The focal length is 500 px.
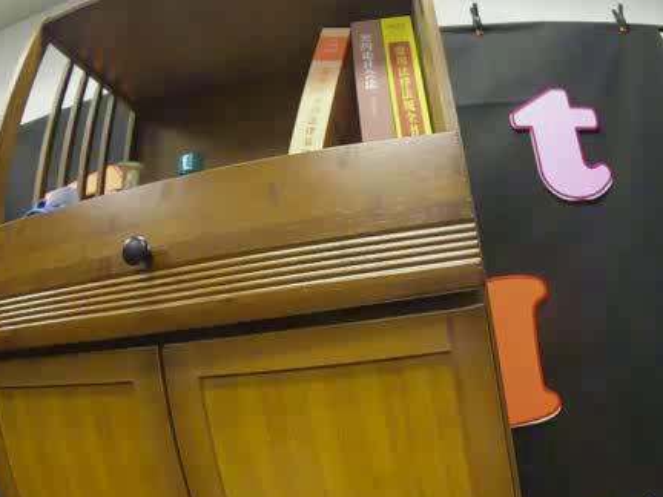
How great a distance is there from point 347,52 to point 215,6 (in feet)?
0.93

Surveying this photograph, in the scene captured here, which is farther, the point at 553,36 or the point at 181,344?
the point at 553,36

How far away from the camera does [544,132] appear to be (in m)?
0.98

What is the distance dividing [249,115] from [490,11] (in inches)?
28.81

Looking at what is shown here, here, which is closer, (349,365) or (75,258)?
(349,365)

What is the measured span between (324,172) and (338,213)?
0.159ft

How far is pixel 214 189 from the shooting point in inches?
17.89

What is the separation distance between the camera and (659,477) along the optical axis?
2.341ft

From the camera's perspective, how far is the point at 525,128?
0.99 metres

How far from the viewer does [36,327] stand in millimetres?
444

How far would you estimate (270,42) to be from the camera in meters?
0.87

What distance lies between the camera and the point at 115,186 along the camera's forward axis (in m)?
0.94

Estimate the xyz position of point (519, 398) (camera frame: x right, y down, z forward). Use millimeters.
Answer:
(347, 320, 833)

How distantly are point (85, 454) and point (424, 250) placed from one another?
16.37 inches

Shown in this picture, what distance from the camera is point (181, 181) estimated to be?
0.46 m

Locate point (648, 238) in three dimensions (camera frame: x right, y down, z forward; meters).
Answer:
(0.646, -0.037, 0.860)

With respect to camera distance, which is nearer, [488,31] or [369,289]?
[369,289]

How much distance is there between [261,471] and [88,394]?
0.658 feet

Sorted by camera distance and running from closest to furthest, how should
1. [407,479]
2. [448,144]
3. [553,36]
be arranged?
1. [407,479]
2. [448,144]
3. [553,36]

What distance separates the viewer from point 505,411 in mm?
358

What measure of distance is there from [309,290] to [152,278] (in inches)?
5.99

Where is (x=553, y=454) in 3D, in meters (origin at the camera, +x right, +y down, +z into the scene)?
(0.410, 0.449, 0.789)

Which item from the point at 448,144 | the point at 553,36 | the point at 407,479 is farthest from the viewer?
the point at 553,36
